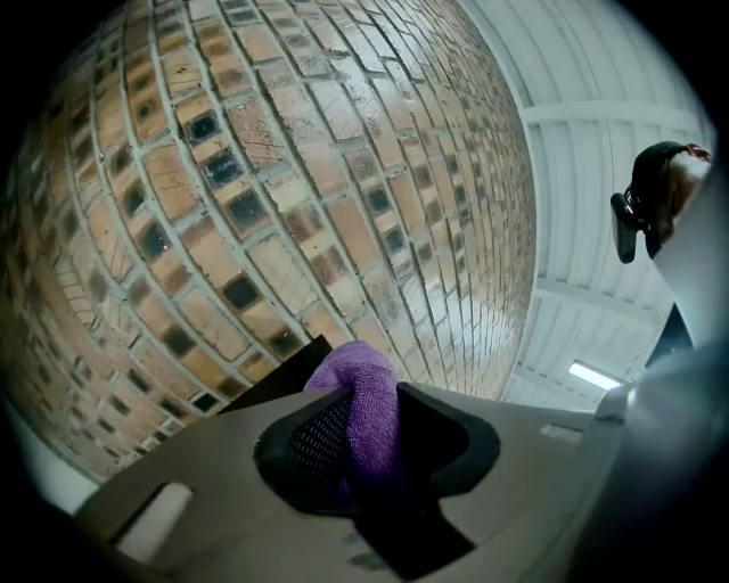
Input: Along the viewing direction, how far away is pixel (257, 371)? Measure in centimetres.
Output: 23.0
Input: Which would the camera see as farther away: pixel (453, 353) or pixel (327, 312)?
Output: pixel (453, 353)
Input: From the camera's viewpoint, is pixel (463, 255) closer in than pixel (326, 251)?
Output: no
Input: pixel (453, 298) further than 100 cm from cam
Output: no
